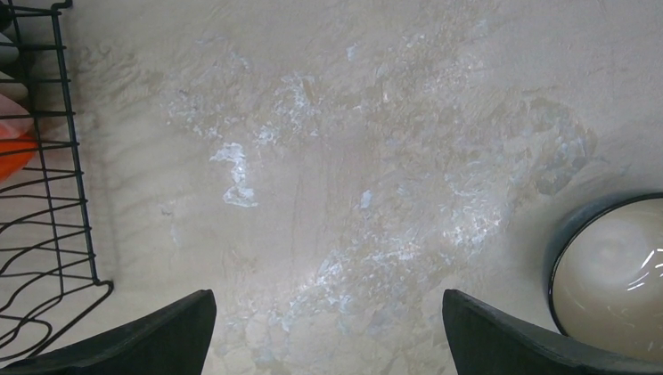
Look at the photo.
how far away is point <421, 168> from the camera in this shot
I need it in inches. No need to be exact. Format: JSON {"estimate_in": 12}
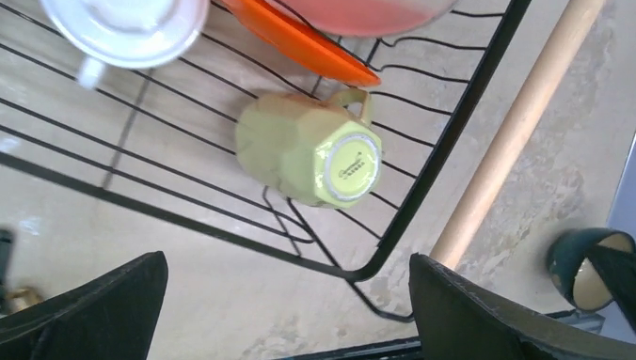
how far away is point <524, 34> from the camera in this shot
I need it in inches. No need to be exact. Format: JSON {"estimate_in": 19}
